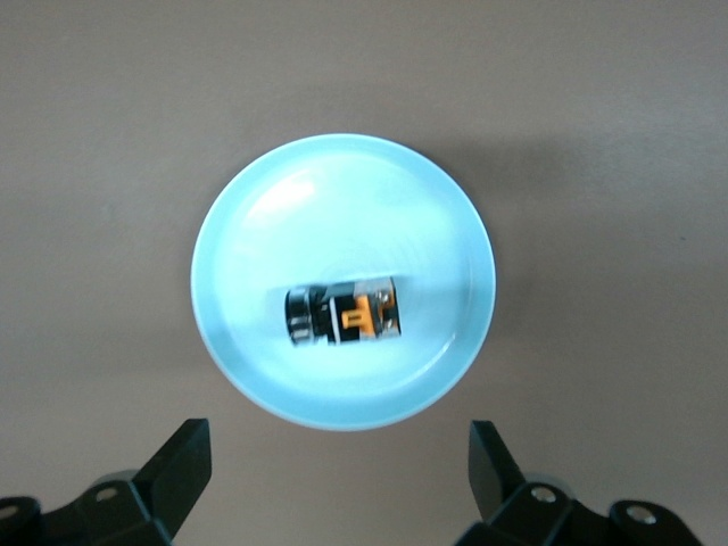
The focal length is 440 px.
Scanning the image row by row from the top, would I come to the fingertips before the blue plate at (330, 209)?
no
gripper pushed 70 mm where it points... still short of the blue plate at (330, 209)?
yes
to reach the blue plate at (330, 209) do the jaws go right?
no
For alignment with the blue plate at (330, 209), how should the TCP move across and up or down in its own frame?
left by 12 mm, up by 94 mm
